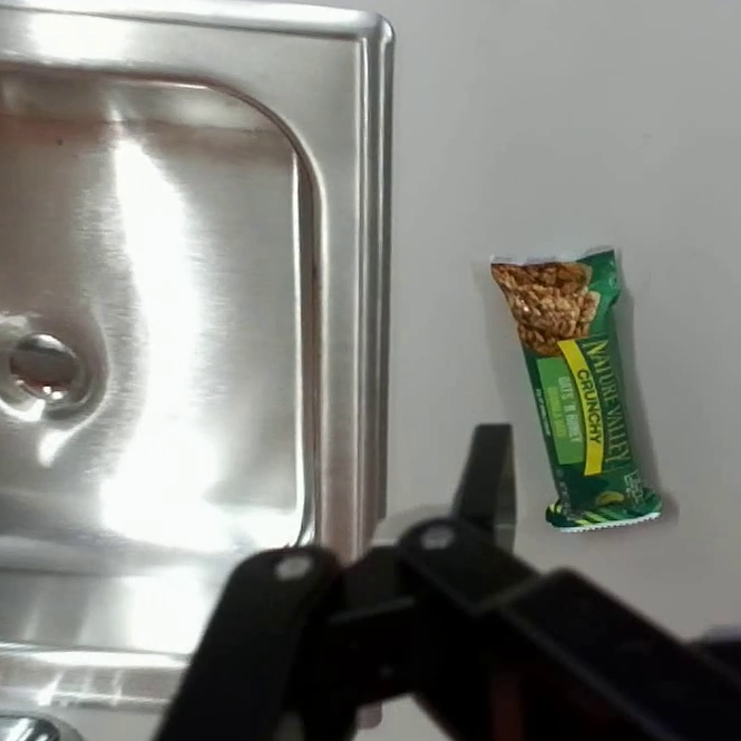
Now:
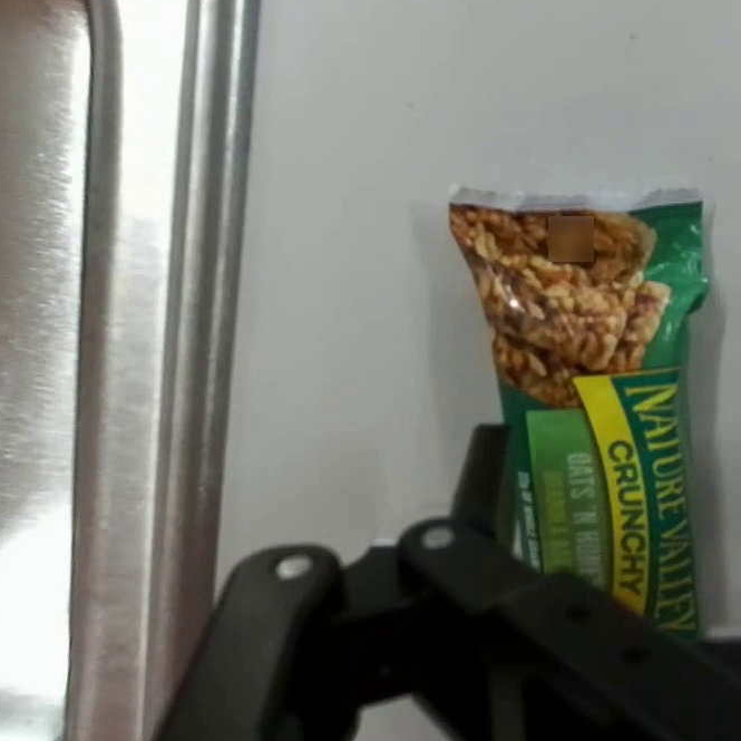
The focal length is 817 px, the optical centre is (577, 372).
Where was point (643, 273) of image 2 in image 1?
[587, 287]
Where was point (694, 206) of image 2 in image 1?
[610, 252]
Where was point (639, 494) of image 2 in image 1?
[594, 394]
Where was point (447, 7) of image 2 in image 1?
[479, 165]
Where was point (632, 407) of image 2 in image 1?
[586, 353]
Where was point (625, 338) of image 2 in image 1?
[579, 320]
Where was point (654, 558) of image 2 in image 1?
[605, 425]
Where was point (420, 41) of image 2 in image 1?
[468, 183]
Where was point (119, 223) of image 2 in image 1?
[331, 285]
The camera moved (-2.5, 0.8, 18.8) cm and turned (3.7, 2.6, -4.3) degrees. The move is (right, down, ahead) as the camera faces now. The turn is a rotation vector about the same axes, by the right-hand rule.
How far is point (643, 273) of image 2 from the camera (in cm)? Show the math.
Match in image 1: (587, 287)
Lens distortion: small
Without the rotation = (587, 287) rotated by (-3.7, -2.6, 4.3) degrees = (554, 340)
Shift in x = 554 - 643 = -89 px
Pixels from centre = 554 - 577 = -23 px
Depth = (focal length · move right - pixels from centre · move ahead) / shift = (817 · (-2.5) - (-23) · 18.8) / (-89) = (-2042.5 - (-432.4)) / (-89) = -1610.1 / (-89) = 18.1 cm
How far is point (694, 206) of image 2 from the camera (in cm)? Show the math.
Match in image 1: (610, 252)
Lens distortion: small
Without the rotation = (610, 252) rotated by (-3.7, -2.6, 4.3) degrees = (580, 307)
Shift in x = 580 - 694 = -114 px
Pixels from centre = 580 - 577 = 3 px
Depth = (focal length · move right - pixels from centre · move ahead) / shift = (817 · (-2.5) - 3 · 18.8) / (-114) = (-2042.5 - 56.4) / (-114) = -2098.9 / (-114) = 18.4 cm
